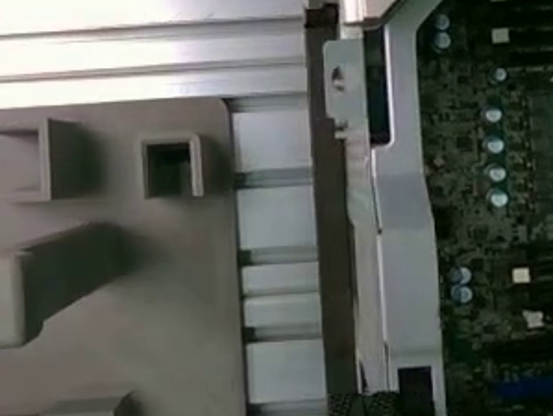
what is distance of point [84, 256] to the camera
341 millimeters
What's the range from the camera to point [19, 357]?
388 millimeters
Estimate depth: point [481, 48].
351 millimeters
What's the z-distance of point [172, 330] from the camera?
384 millimeters
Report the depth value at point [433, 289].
212 millimeters
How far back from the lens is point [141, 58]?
381 millimeters
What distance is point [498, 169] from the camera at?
351 millimeters
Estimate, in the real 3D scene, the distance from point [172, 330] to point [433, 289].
201 millimeters
